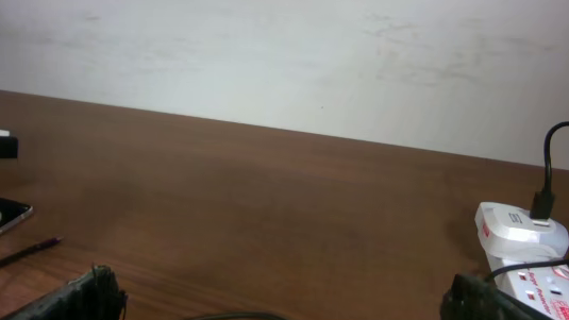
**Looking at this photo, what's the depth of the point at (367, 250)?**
Around 370 mm.

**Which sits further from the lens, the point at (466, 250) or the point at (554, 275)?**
The point at (466, 250).

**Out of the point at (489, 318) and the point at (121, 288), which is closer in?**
The point at (489, 318).

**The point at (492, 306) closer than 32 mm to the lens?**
No.

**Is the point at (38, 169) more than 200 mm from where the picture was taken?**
Yes.

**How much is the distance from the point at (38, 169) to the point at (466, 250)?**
Around 568 mm.

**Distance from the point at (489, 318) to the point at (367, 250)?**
Around 304 mm.

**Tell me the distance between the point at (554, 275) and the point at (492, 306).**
Around 316 mm.

